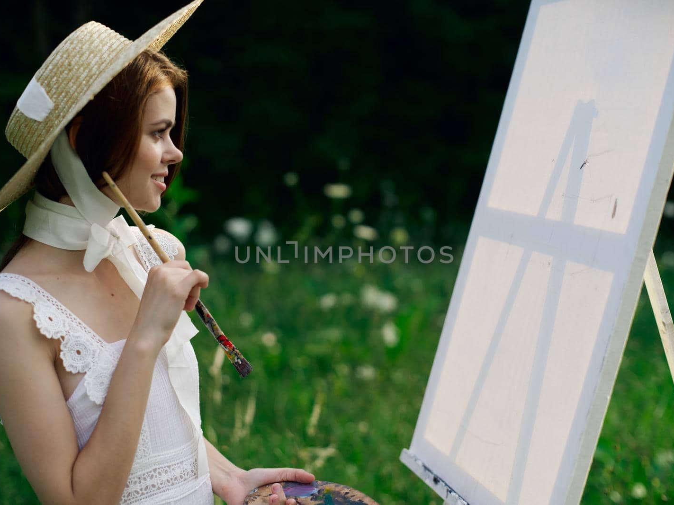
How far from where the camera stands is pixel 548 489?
44.8 inches

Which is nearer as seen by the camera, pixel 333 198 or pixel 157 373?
pixel 157 373

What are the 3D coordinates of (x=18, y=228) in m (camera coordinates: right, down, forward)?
(-0.55, -0.04, 1.25)

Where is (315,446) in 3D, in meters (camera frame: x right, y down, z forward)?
(-0.07, 0.66, 2.45)

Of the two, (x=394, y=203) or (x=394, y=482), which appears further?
(x=394, y=203)

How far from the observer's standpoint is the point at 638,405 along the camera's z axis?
268 centimetres

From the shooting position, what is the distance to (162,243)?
4.71ft

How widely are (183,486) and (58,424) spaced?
0.94 ft

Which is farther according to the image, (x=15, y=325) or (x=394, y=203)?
(x=394, y=203)

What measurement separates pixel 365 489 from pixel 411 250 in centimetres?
267

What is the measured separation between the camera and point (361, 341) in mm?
3239

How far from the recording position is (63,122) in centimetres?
107

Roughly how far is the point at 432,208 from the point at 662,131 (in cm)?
480

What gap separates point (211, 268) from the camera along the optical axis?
13.4 feet

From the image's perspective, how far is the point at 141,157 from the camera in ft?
3.82

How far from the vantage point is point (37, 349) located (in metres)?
1.05

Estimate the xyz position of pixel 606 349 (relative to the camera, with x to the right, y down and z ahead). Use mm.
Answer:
(403, 146, 1070)

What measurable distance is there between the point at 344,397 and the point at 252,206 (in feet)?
9.41

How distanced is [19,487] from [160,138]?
152cm

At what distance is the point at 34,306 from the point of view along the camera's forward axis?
1.06 metres

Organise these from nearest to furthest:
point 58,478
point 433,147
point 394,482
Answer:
point 58,478
point 394,482
point 433,147

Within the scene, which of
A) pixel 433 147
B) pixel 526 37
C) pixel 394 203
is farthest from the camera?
pixel 433 147

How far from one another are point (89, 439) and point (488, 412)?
2.39 ft
